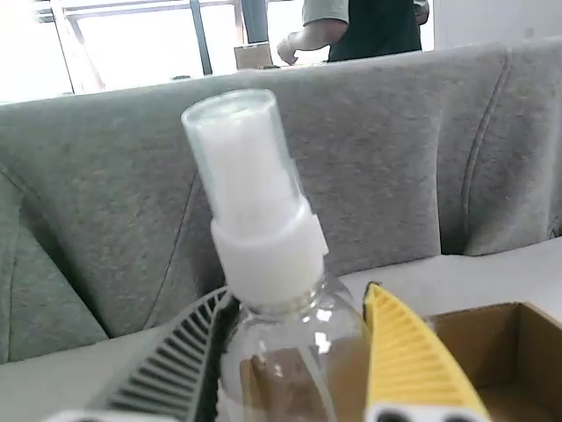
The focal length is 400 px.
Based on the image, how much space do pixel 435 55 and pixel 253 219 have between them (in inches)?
11.77

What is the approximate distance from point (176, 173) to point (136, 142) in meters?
0.04

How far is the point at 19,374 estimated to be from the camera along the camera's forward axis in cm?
34.2

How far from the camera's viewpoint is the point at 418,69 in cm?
32.5

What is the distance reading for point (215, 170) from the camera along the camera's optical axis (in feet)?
0.27

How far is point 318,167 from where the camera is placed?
1.100ft

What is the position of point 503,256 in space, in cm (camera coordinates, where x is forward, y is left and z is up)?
(40.1, -22.2, -4.4)

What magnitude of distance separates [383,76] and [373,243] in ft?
0.48

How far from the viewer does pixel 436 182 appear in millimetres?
366

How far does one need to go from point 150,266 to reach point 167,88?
151mm

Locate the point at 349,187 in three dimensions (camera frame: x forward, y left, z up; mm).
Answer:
(344, -57, 21)

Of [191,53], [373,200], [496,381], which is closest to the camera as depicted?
[496,381]

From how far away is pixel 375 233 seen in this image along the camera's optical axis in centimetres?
36.4

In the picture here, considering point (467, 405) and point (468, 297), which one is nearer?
point (467, 405)

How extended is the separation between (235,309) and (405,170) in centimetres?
27.0

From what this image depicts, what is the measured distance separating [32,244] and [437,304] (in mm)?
337

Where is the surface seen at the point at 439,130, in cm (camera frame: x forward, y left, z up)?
(34.6, -13.6, 7.1)

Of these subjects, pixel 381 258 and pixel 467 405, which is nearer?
pixel 467 405

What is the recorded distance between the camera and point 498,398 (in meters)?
0.24

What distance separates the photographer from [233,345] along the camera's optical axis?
0.11 meters

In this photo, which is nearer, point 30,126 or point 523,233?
point 30,126

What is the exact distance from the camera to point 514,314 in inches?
9.56

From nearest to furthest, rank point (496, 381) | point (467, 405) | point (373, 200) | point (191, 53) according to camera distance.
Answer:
1. point (467, 405)
2. point (496, 381)
3. point (373, 200)
4. point (191, 53)
